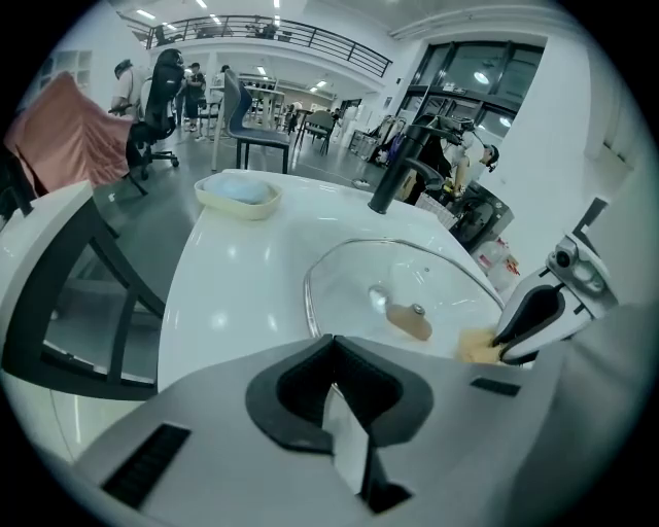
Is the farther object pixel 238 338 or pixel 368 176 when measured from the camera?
pixel 368 176

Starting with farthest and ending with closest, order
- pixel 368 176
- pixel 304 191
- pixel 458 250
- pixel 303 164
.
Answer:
pixel 368 176, pixel 303 164, pixel 458 250, pixel 304 191

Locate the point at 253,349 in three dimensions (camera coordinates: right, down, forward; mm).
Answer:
(-52, 60, 93)

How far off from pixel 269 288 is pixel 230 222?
0.312 feet

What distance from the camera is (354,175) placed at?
86.26 inches

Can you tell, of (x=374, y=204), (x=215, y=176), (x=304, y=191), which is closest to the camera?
(x=215, y=176)

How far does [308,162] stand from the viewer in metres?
1.962

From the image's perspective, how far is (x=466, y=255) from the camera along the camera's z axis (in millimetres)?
353

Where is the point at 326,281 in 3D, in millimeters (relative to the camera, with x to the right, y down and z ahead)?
(-5, 31, 255)

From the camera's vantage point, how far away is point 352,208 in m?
0.282

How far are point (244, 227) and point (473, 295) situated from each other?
1.374 feet

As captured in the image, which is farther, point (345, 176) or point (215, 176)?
point (345, 176)

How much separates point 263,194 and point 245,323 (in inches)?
5.94

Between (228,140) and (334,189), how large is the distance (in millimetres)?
2700

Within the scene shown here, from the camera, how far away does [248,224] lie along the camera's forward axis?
16.5 centimetres

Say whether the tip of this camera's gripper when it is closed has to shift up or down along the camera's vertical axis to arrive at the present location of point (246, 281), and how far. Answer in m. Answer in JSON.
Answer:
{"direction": "up", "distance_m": 0.037}

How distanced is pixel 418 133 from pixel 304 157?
237.2 centimetres

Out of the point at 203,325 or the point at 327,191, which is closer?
the point at 203,325

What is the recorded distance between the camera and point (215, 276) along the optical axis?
0.115 m

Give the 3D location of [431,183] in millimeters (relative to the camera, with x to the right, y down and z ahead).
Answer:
(147, -114, 186)

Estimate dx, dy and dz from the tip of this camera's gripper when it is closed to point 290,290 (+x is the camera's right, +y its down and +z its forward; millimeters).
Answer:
(-44, -27, 30)

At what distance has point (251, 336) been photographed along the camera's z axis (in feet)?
0.323

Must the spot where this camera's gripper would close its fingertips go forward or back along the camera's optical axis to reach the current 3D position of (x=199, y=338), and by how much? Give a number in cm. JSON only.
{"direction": "back", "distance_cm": 2.9}

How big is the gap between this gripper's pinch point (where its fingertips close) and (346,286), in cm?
16.7

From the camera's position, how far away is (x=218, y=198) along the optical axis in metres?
0.146

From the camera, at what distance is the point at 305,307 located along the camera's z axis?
0.449 ft

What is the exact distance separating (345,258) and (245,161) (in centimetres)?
132.9
